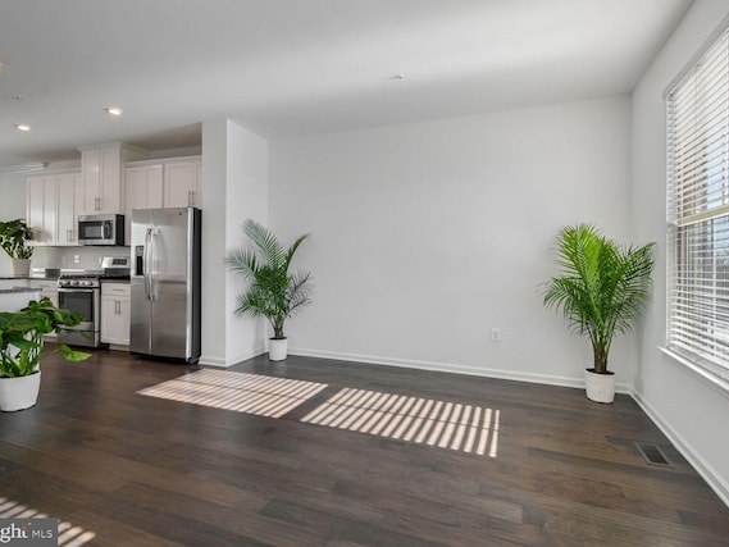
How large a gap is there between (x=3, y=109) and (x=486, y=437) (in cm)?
560

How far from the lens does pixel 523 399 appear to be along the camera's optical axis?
3.19 m

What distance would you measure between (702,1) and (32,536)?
4.30 m

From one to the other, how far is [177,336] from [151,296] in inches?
23.2

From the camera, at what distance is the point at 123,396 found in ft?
10.9

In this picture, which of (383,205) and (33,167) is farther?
(33,167)

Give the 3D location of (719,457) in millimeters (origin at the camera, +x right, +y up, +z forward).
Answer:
(1848, -960, 1843)

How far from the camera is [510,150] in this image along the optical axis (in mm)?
3716

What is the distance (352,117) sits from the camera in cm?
403

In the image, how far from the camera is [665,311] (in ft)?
8.39

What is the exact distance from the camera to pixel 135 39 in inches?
105

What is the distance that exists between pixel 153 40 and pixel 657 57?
3.69m

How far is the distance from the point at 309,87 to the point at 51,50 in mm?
1902

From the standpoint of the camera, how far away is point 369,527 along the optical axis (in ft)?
5.41

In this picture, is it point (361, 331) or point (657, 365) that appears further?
point (361, 331)

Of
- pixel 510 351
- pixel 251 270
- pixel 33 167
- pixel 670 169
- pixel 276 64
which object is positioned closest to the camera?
pixel 670 169

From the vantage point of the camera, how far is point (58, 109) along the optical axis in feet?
13.1

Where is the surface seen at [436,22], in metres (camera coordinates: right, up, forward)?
(0.47, 1.64, 2.39)

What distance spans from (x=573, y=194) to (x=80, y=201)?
6.46 meters

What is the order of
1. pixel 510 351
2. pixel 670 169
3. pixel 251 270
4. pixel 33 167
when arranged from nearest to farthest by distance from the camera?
pixel 670 169
pixel 510 351
pixel 251 270
pixel 33 167

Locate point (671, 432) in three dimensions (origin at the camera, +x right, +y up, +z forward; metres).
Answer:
(2.06, -1.06, 2.38)

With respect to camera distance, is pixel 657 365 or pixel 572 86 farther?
pixel 572 86

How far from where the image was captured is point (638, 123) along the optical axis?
3104mm
